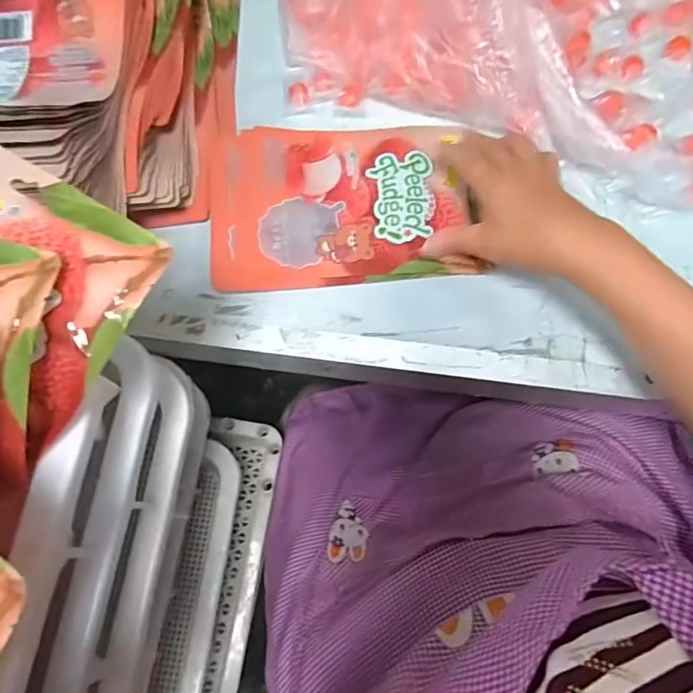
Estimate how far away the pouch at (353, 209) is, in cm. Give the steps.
Edges: (211, 209), (466, 209)
Physical size ≈ 23.2 cm
Apparent size = 466 − 211 = 255 px
Focal length ≈ 500 px
Distance = focal length × physical size / apparent size = 500 × 23.2 / 255 = 45.5 cm
